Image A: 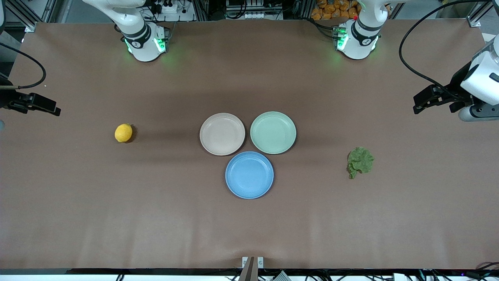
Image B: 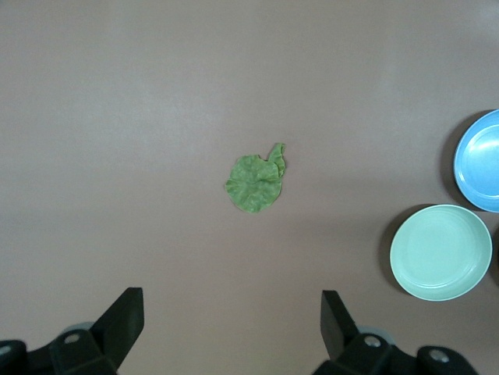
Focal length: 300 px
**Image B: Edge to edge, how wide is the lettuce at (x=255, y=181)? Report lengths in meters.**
0.121 m

